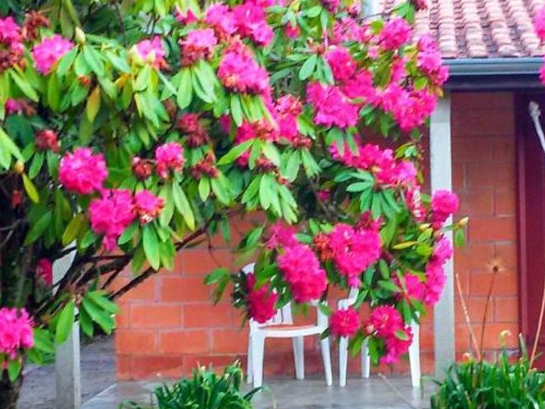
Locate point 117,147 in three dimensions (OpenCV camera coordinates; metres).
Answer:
(-0.38, -0.14, 3.18)

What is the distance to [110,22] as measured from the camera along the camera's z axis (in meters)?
3.70

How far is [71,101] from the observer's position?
3023 mm

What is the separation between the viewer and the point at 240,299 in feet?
13.5

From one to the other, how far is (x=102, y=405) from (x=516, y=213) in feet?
10.5

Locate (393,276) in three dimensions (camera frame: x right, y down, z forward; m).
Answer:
(0.36, 0.21, 3.76)

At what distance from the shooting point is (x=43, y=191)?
11.3 feet

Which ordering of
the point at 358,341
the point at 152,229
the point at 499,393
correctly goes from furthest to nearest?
the point at 499,393 → the point at 358,341 → the point at 152,229

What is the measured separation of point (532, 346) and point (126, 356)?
2.93 m

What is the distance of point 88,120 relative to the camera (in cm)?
309

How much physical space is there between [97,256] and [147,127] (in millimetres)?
679

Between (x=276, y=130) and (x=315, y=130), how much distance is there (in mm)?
381

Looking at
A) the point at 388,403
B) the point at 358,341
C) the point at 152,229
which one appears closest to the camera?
the point at 152,229

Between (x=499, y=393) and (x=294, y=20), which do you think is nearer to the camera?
(x=294, y=20)

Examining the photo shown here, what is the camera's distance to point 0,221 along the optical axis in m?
3.98

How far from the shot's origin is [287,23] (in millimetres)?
3895

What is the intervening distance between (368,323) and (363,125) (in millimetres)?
685

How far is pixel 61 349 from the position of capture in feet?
24.6

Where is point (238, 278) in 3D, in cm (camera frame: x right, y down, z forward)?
(-10, 23, 395)

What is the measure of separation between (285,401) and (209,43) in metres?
5.20

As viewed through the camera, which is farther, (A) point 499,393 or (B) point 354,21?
(A) point 499,393

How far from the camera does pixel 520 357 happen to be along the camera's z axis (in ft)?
22.1

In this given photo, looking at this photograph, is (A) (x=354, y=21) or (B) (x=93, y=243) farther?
(A) (x=354, y=21)
